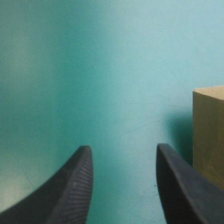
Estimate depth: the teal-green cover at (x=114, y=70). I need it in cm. It's roughly 40.6 cm from the lens.
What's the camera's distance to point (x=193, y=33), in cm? The depth is 42.2 cm.
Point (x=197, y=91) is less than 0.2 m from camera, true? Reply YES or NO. NO
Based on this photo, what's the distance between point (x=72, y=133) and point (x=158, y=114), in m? approx 0.147 m
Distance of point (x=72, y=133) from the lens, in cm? Depth: 38.1 cm.
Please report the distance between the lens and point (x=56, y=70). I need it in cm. About 40.6 cm.
